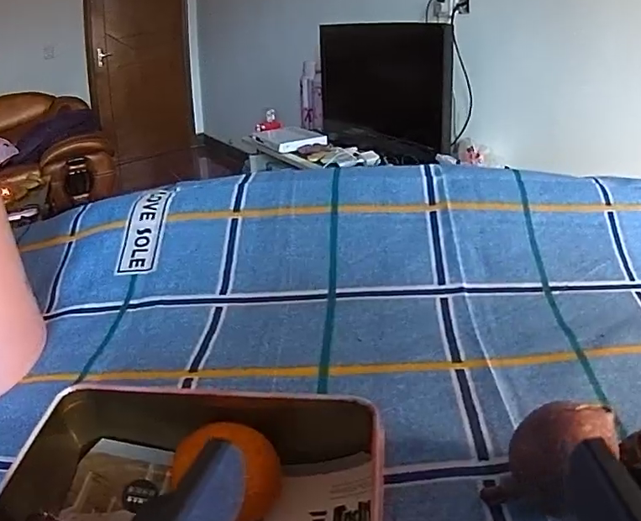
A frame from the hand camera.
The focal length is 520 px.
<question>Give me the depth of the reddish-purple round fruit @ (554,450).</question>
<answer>16.8 cm</answer>
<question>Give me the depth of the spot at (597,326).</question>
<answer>30.4 cm</answer>
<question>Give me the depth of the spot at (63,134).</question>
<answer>303.0 cm</answer>
